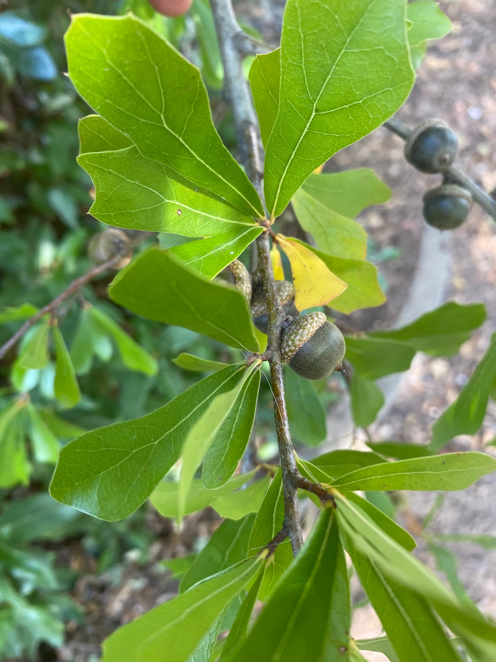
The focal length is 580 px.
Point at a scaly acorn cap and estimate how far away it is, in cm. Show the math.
Location: (313, 346)
Endpoints: (299, 317), (326, 376)
Span in pixels = sqrt((326 - 299)^2 + (376 - 317)^2) = 65 px
True span ≈ 1.5 cm
Distance from the camera = focal length * true span / span in pixels = 580 * 1.5 / 65 = 13.4 cm
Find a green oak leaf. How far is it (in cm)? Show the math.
Location: (154, 103)
Endpoints: (73, 16), (262, 216)
Span in pixels = sqrt((262 - 73)^2 + (216 - 16)^2) = 275 px
True span ≈ 5.1 cm
Distance from the camera = focal length * true span / span in pixels = 580 * 5.1 / 275 = 10.8 cm
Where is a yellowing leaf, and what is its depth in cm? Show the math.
Location: (309, 275)
Endpoints: (282, 234), (326, 302)
Span in pixels = sqrt((326 - 282)^2 + (302 - 234)^2) = 81 px
True span ≈ 2.0 cm
Distance from the camera = focal length * true span / span in pixels = 580 * 2.0 / 81 = 14.3 cm
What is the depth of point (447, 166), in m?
0.18
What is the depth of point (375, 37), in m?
0.10
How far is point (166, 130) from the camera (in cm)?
11.5
